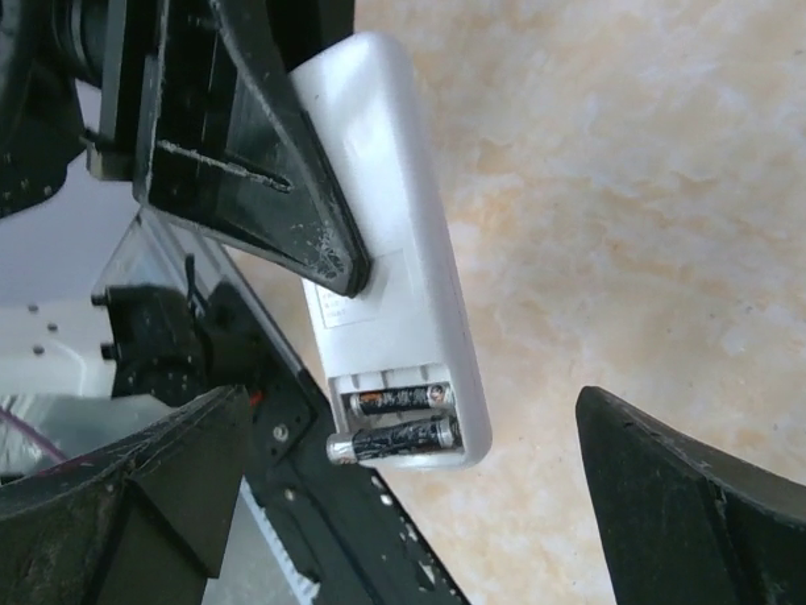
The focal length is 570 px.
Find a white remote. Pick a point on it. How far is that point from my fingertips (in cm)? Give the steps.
Where the fingertips would meet: at (409, 399), depth ≈ 14.9 cm
White remote: at (386, 172), depth ≈ 16.3 cm
Ahead = object depth − fingertip depth = 16.3 − 14.9 = 1.4 cm
Right of the fingertips ≈ -0.7 cm
Down from the fingertips ≈ -6.3 cm
Straight-line distance = √(ahead² + right² + down²) = √(1.4² + (-0.7)² + (-6.3)²) = 6.5 cm
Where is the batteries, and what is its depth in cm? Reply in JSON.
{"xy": [397, 439], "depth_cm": 17.8}
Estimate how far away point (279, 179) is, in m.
0.174
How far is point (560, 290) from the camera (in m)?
0.393
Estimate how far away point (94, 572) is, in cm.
7.8
